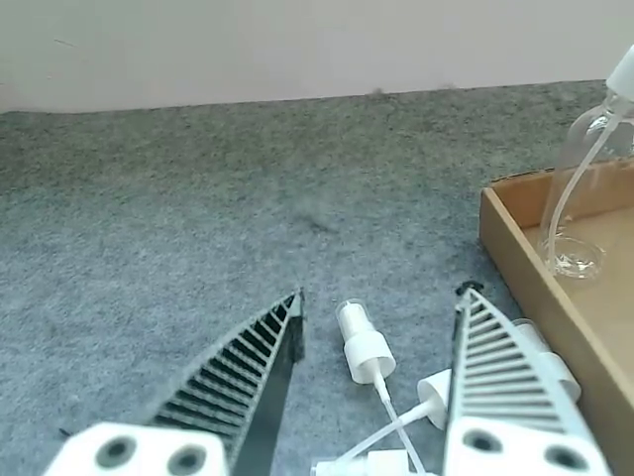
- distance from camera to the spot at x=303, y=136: 15.9 inches
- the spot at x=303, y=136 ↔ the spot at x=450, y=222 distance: 6.5 inches
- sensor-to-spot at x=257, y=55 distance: 17.2 inches
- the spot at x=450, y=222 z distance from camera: 11.9 inches
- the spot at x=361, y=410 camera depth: 8.6 inches
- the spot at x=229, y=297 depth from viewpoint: 11.1 inches
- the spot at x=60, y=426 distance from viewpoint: 9.2 inches
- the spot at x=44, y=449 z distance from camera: 8.9 inches
